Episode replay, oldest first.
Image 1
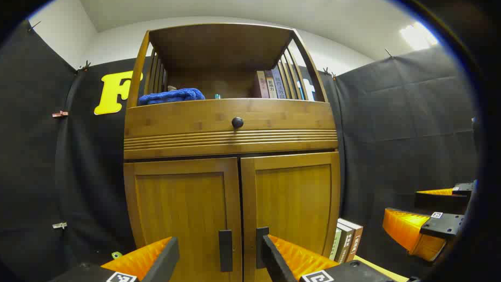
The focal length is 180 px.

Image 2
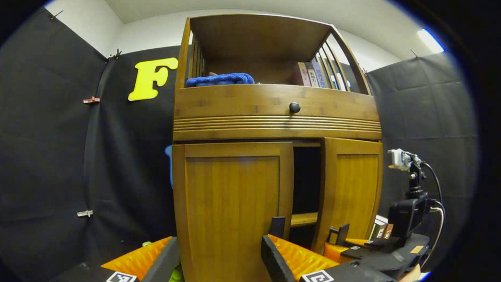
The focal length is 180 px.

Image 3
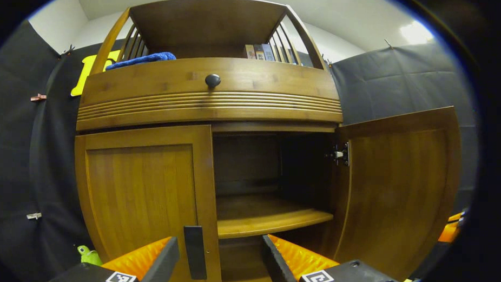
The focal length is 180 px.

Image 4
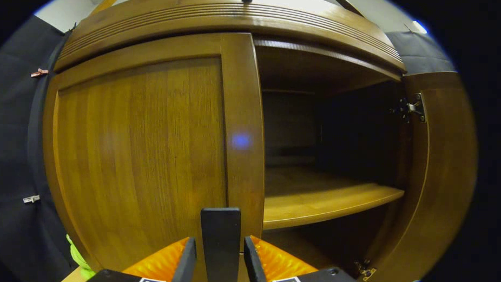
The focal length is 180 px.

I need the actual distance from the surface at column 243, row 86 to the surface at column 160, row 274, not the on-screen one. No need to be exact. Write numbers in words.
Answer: Eighteen centimetres.
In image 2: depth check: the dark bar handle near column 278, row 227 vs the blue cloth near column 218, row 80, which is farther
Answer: The blue cloth.
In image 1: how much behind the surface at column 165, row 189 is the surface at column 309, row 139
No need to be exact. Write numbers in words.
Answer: Nine centimetres.
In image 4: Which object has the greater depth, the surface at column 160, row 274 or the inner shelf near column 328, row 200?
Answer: The inner shelf near column 328, row 200.
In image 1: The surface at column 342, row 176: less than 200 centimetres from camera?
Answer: Yes.
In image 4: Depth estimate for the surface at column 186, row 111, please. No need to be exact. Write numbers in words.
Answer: Fifteen centimetres.
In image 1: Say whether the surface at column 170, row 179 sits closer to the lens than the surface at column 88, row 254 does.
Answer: Yes.
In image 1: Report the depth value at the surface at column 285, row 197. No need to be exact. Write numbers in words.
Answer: Thirty-seven centimetres.
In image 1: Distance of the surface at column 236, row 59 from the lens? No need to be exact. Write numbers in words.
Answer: Eighty centimetres.
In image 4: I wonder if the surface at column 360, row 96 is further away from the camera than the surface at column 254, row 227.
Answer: Yes.
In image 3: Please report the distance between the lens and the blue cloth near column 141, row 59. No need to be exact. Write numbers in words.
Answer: Thirty-two centimetres.
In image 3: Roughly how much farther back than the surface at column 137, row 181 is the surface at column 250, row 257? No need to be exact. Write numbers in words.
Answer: Twenty-nine centimetres.
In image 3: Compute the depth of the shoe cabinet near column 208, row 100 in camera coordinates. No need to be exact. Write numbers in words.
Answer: Twenty-nine centimetres.
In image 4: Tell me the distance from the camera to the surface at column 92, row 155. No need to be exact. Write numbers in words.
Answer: Thirteen centimetres.
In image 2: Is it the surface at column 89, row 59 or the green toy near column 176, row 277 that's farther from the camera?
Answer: The surface at column 89, row 59.
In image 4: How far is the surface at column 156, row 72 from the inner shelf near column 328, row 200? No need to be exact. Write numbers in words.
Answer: Twenty-eight centimetres.
